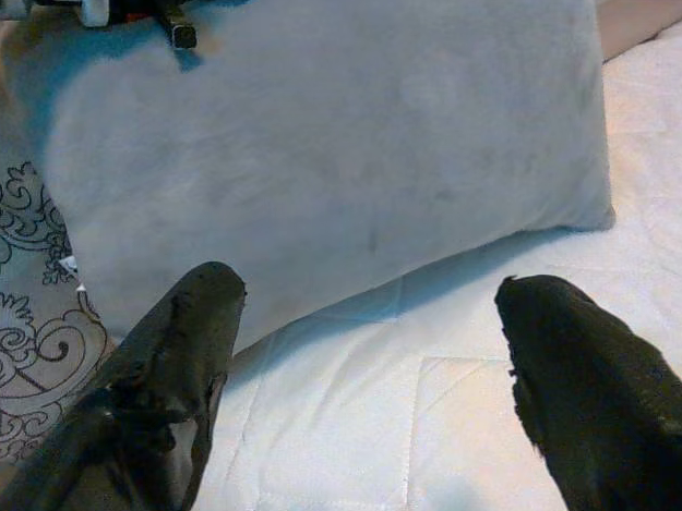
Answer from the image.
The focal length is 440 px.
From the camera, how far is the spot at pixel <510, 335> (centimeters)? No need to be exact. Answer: 10 cm
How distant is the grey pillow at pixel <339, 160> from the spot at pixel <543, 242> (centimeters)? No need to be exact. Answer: 21 cm
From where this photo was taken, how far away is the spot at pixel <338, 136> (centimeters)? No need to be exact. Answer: 25 cm
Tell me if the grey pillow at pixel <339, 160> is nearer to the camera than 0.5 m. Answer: Yes
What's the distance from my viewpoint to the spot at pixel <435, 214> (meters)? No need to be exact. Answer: 0.29 m
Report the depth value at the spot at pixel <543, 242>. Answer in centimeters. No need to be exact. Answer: 37 cm
